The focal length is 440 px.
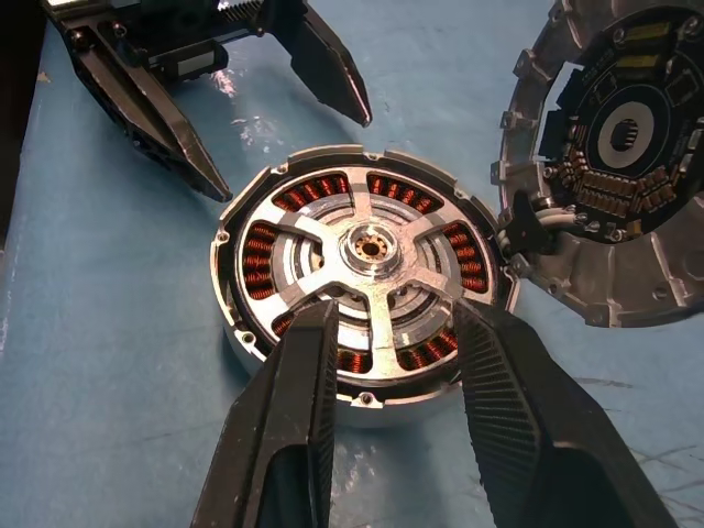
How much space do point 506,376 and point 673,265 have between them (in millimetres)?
49

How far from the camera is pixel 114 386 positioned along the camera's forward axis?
139mm

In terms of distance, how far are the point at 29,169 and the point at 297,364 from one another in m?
0.176

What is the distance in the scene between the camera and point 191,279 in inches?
6.37

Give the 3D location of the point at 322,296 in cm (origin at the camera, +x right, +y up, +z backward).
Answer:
(-0.6, -1.0, -13.1)

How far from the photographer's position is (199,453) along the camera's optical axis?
0.431 feet

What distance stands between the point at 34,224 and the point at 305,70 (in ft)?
0.443

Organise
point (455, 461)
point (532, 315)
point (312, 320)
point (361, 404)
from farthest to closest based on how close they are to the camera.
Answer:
point (532, 315) → point (455, 461) → point (361, 404) → point (312, 320)

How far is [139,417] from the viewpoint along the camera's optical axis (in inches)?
5.31

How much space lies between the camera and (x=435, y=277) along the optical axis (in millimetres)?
136

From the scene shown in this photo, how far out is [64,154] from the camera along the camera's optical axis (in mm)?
187

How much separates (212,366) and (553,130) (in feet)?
0.433

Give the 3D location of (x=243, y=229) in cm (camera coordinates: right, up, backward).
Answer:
(-3.2, 1.1, -13.7)

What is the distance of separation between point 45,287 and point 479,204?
15.7 centimetres

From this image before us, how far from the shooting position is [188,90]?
0.219 m

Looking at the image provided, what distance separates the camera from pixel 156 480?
0.415 feet

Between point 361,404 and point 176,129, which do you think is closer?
point 361,404

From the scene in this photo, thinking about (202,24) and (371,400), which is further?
(202,24)

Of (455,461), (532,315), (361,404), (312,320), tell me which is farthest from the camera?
(532,315)

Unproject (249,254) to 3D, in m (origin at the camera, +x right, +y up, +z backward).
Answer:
(-0.029, 0.003, -0.135)

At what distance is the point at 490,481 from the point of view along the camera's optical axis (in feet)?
0.253

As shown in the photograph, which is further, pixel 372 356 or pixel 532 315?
pixel 532 315

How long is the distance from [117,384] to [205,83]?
0.517 feet
